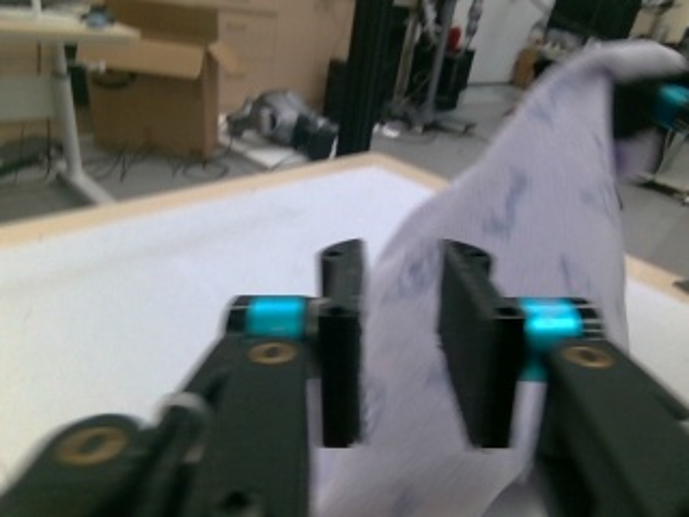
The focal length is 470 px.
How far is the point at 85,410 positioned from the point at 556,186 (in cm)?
23.8

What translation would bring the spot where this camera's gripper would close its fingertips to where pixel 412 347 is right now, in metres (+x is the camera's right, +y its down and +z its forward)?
(0.008, 0.022, 0.033)

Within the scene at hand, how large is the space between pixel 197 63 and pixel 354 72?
3.018 feet

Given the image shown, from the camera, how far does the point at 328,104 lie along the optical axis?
9.743 ft

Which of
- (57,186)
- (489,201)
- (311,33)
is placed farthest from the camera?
(311,33)

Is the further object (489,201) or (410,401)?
(489,201)

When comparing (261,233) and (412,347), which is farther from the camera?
(261,233)

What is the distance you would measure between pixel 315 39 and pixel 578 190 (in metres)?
3.171

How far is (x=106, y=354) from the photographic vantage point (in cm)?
26.7

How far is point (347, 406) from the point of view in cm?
8.2

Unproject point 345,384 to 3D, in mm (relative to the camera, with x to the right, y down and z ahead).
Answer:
(0, 22, 81)

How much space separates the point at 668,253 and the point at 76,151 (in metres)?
2.493

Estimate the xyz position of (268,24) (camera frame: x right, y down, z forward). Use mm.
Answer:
(-444, -1365, 2716)

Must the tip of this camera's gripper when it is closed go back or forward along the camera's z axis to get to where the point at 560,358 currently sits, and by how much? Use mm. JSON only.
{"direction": "back", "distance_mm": 45}

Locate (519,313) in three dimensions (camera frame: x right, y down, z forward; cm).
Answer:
(2.9, 0.9, 7.6)

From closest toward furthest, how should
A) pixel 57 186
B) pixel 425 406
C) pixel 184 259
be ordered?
pixel 425 406
pixel 184 259
pixel 57 186

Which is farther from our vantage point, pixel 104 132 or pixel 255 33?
pixel 255 33

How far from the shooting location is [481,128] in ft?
11.600

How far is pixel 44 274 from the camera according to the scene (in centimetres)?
32.2

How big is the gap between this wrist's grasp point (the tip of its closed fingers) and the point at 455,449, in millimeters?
58

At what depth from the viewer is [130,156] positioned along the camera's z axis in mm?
2157

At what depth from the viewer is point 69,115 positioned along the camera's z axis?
1.673 meters

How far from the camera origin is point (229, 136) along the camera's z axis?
8.203ft

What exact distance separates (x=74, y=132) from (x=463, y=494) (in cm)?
195.1

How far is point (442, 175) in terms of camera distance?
8.173 ft

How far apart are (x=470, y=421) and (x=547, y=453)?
0.018 m

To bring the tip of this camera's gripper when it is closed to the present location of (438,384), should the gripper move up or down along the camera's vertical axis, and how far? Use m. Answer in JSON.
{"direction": "down", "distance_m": 0.031}
